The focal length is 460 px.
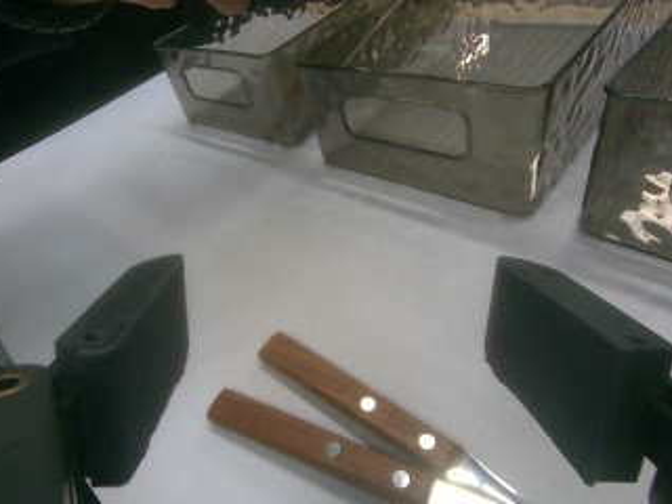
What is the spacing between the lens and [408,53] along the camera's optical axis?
0.38m

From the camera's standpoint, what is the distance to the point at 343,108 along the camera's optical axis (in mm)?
284

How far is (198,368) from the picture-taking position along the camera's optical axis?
22.6 cm

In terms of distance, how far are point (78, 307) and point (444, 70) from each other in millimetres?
343

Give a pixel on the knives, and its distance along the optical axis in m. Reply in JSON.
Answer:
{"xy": [343, 391], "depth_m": 0.191}

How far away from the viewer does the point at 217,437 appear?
0.647 ft

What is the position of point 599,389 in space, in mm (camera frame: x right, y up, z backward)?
(41, -21, -74)

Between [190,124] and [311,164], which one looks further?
[190,124]

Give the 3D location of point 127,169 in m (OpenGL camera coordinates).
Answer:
(-0.189, 0.075, -0.396)

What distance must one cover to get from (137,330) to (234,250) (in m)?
0.22

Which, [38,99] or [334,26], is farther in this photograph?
[38,99]

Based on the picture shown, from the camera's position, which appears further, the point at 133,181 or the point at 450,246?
the point at 133,181

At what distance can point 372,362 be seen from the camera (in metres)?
0.21

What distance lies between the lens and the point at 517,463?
0.17 meters

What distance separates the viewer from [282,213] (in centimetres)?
30.5

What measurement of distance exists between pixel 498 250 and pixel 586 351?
6.91 inches

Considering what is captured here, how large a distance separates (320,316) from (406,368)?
5.3cm

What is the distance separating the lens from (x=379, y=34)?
342 mm
